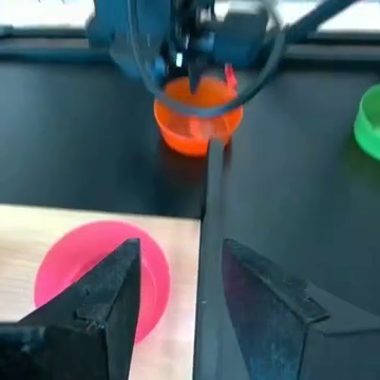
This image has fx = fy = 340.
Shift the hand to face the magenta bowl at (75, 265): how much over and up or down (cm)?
8.1 cm left, 11.7 cm down.
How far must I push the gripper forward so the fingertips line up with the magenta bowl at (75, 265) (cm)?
18.0 cm.
